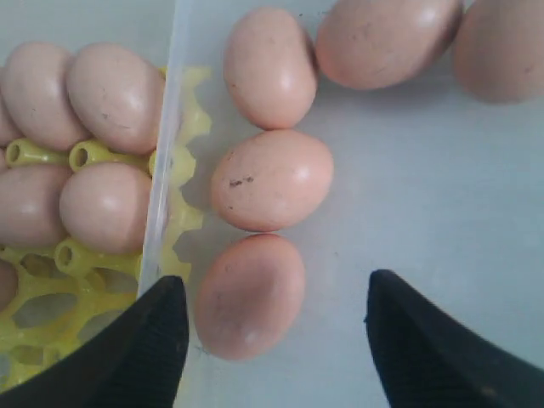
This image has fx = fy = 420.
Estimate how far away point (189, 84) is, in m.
0.202
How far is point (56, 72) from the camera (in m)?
0.195
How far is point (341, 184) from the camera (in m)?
0.196
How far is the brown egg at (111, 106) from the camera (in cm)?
19.1
